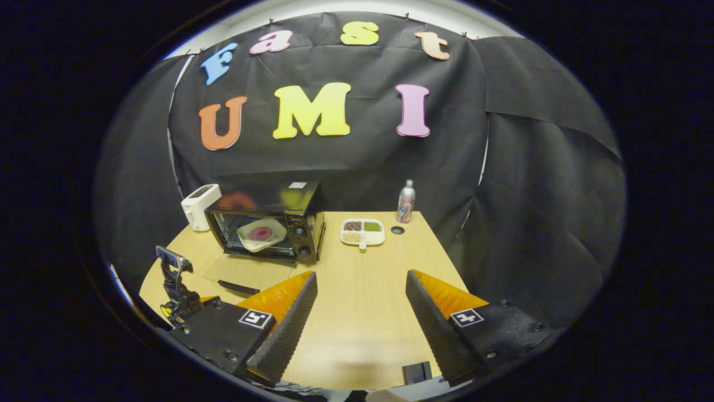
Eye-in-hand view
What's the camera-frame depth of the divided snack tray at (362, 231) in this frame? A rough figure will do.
25 inches
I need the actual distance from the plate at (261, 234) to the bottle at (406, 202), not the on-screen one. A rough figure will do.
21 inches
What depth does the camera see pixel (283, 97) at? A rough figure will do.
25 inches
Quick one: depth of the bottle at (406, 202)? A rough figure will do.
26 inches
